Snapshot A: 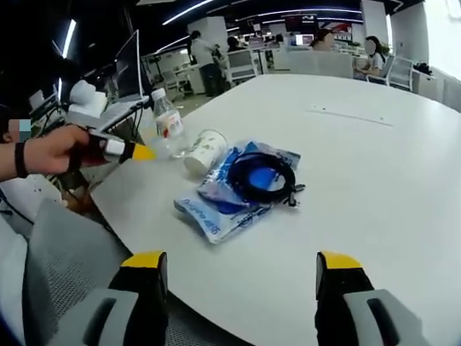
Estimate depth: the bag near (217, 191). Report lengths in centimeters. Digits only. 27.1
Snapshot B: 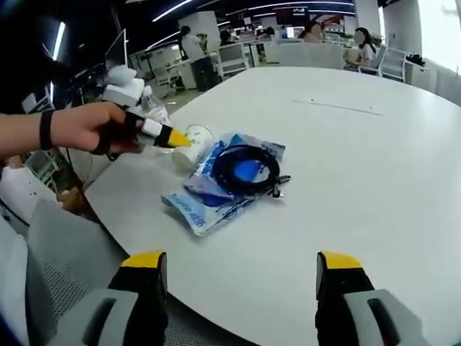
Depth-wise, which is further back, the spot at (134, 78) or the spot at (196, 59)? spot at (196, 59)
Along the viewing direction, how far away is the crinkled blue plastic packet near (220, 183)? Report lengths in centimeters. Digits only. 27.8
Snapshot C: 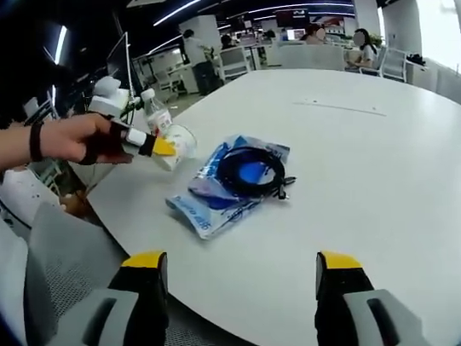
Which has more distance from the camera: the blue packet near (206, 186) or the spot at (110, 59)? spot at (110, 59)
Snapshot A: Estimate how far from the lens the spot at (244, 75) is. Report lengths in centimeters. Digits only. 265.2
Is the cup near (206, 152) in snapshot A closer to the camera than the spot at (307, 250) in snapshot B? no
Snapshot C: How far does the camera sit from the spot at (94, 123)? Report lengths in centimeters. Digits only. 21.9
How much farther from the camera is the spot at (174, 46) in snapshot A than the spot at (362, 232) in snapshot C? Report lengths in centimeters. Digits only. 360.0
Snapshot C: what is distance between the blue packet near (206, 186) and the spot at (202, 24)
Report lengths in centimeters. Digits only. 481.9
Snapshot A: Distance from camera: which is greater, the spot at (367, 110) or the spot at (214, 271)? spot at (367, 110)
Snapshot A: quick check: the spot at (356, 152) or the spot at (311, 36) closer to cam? spot at (356, 152)
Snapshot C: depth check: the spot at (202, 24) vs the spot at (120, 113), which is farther spot at (202, 24)
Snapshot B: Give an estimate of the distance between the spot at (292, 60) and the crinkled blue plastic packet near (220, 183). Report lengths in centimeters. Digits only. 112.7
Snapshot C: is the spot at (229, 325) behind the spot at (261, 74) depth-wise no
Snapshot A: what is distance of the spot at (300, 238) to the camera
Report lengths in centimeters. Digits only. 21.5
